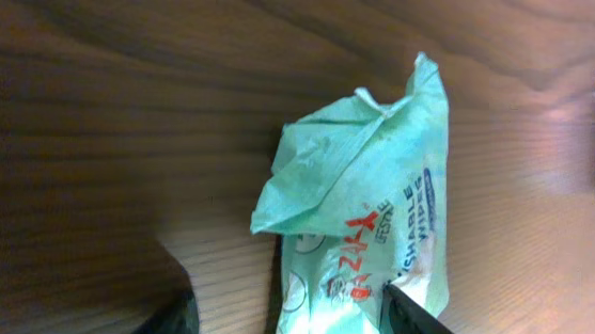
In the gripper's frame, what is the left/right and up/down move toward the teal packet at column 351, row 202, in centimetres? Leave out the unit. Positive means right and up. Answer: (+2.0, +2.8)
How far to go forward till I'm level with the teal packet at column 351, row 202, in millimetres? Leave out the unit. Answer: 15
